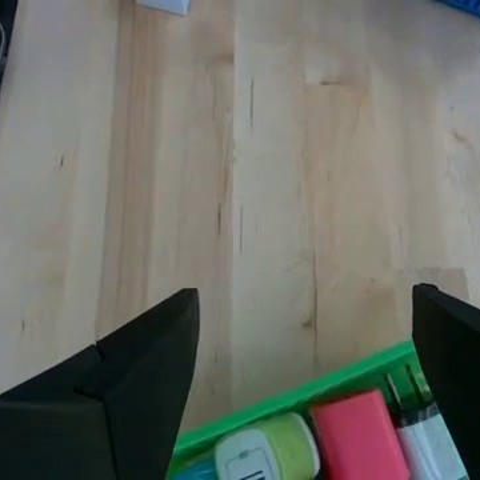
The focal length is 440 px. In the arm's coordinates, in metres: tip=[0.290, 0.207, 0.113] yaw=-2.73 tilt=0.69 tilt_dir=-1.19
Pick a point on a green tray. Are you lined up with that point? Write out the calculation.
Green tray: pixel (290, 399)
Where the gripper would land if lowered straight down: (288, 350)
Error right in the picture ~ -0.004 m
Error up in the picture ~ -0.023 m
Picture right, in the arm's axes = (cos(yaw), sin(yaw)) = (cos(-2.73), sin(-2.73)) = (-0.916, -0.400)
Picture up, in the arm's axes = (-sin(yaw), cos(yaw)) = (0.400, -0.916)
Move = error right * picture right + error up * picture up = -0.004 * (-0.916, -0.400) + (-0.023) * (0.400, -0.916) = (-0.006, 0.023) m
Goal = tip + move = (0.290, 0.207) + (-0.006, 0.023) = (0.284, 0.230) m
Length of the move = sqrt((-0.006)**2 + 0.023**2) = 0.024 m
Lined up (within 0.02 m)? 0.024 >= 0.02, so no
